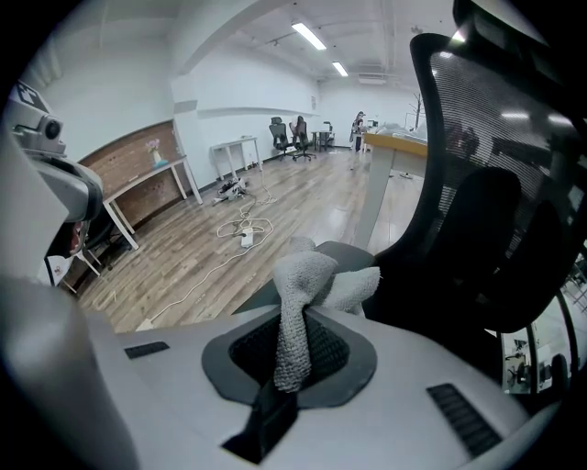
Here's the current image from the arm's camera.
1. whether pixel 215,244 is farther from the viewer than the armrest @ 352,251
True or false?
True.
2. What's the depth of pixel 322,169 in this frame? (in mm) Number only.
2648
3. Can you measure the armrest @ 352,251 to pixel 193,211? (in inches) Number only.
85.0
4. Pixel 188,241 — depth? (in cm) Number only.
118.8
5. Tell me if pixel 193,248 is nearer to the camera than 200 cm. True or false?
True.
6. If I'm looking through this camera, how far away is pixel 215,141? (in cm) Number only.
222.7
